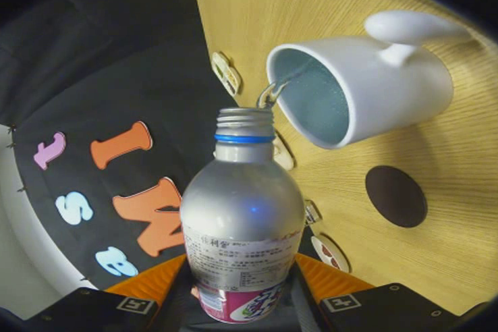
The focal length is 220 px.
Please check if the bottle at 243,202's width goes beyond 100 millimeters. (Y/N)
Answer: N
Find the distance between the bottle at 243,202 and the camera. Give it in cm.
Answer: 9.2
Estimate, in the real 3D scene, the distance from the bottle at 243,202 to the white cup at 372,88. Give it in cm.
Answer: 9.5
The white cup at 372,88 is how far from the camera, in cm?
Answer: 8.9
